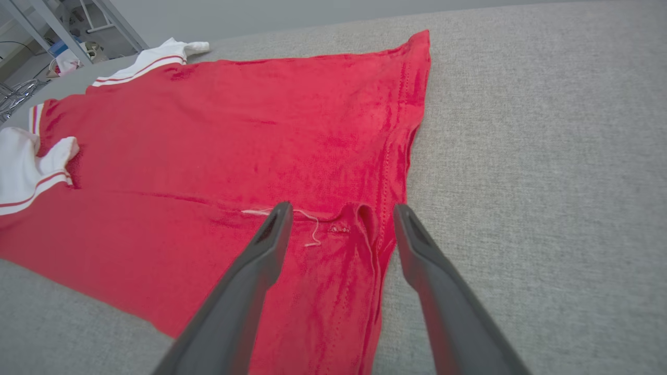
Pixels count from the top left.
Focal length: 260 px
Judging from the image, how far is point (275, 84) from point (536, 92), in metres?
0.208m
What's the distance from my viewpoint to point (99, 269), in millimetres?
181mm
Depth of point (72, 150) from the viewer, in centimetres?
25.4cm
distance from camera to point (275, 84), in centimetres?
24.0cm
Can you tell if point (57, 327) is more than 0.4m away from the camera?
no
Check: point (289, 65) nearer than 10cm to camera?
no
